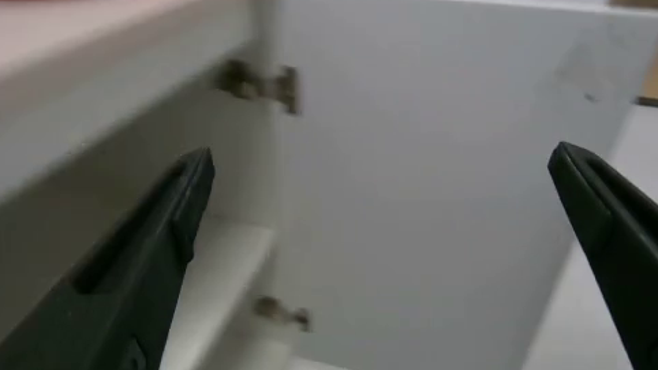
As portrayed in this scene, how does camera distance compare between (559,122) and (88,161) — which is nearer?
(559,122)

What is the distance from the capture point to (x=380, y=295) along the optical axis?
0.725 m

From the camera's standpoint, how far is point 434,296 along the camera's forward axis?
710 millimetres

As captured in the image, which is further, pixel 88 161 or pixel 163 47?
pixel 88 161

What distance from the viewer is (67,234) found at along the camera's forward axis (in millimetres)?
692

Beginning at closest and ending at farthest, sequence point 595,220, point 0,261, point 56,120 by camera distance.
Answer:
point 595,220
point 56,120
point 0,261

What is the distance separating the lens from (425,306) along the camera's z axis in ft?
2.386

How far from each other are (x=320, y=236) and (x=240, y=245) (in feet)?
0.385

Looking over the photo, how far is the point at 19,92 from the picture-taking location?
0.247m

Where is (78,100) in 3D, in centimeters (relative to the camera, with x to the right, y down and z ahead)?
(-16.2, -5.5, 29.4)

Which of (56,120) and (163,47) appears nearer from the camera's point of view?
(56,120)

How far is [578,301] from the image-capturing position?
3.354 feet

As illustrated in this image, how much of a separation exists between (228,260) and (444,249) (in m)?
0.314

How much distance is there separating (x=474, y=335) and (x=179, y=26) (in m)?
0.659

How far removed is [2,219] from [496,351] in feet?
2.759

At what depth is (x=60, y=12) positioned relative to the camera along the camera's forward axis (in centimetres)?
33.1

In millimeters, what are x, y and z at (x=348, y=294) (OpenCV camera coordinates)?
(33, 181, 735)

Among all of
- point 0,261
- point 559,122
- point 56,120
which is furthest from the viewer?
point 0,261

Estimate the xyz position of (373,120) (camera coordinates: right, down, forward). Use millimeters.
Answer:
(55, -80, 554)

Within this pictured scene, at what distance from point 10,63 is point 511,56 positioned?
45.1 cm

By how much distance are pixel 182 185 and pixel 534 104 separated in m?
0.495

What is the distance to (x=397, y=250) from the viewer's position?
0.667 meters

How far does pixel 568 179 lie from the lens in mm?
117
